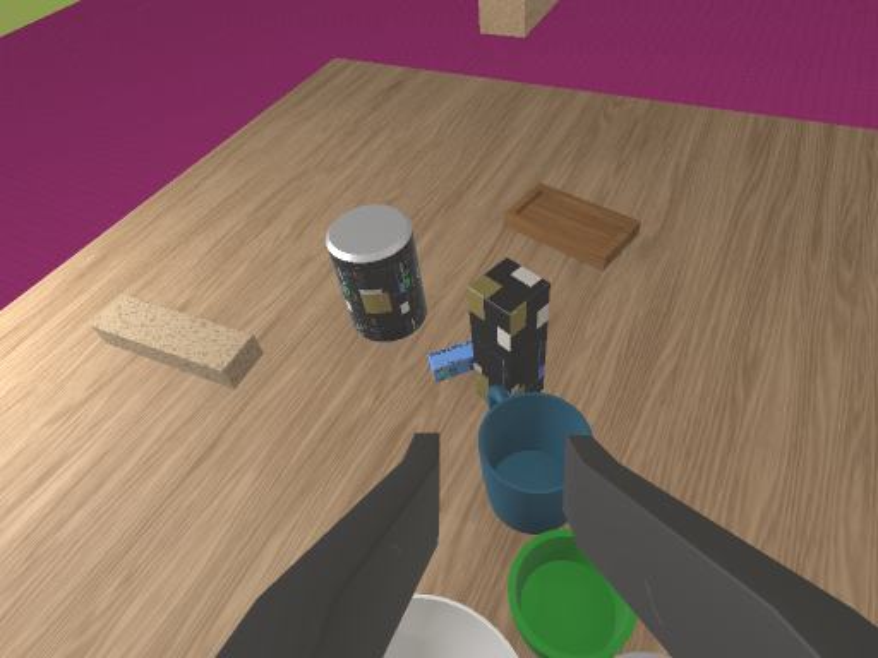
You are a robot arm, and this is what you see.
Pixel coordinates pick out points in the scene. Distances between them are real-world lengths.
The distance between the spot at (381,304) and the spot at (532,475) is 0.189 metres.
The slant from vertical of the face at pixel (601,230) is 89 deg.
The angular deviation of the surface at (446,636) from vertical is 31 deg.
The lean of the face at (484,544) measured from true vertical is 90 deg.
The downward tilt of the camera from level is 49 deg.
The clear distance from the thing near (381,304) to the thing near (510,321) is 0.090 metres.
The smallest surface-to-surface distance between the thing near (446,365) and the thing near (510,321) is 0.012 metres.
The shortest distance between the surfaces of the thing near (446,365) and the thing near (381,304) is 0.040 metres.
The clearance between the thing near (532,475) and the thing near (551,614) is 0.010 metres.
